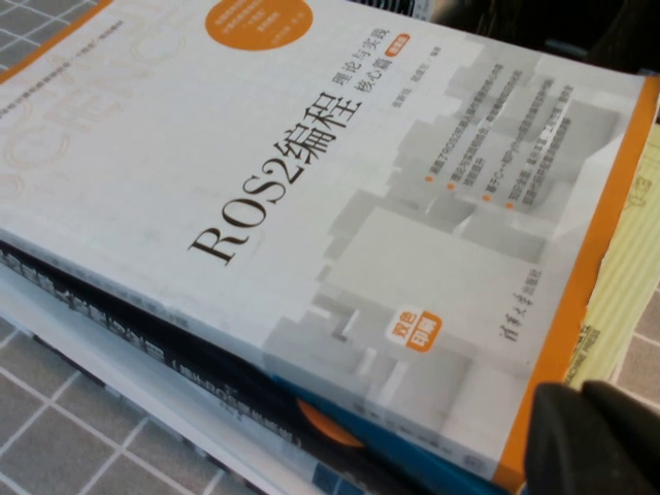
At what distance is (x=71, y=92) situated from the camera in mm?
277

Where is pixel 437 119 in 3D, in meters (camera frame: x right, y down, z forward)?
(0.046, -0.059, 0.260)

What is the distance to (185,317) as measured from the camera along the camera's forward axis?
0.672 feet

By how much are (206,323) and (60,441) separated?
0.164 metres

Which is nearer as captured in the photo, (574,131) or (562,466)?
(562,466)

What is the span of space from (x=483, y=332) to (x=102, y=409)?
0.218m

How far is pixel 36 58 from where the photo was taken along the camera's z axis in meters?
0.294

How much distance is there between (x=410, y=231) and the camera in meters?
0.222

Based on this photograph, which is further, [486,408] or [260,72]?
[260,72]

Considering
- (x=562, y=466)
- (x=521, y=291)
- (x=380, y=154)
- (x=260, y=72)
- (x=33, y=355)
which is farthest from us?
(x=33, y=355)

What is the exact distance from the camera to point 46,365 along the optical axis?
0.343 metres

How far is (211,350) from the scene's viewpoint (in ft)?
0.728

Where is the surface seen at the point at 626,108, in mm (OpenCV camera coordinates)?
(124, -63, 262)

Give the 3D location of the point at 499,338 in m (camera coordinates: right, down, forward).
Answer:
(0.053, 0.024, 0.193)

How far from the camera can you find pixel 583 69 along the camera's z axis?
0.279m

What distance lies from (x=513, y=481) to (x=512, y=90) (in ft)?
0.558

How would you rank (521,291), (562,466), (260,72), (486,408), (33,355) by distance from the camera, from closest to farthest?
1. (562,466)
2. (486,408)
3. (521,291)
4. (260,72)
5. (33,355)

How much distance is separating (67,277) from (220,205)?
0.068 metres

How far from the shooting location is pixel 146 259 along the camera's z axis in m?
0.218

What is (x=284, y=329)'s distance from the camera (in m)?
0.198

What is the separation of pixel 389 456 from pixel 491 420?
38 mm

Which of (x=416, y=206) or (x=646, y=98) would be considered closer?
(x=416, y=206)

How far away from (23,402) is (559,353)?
27.2 cm
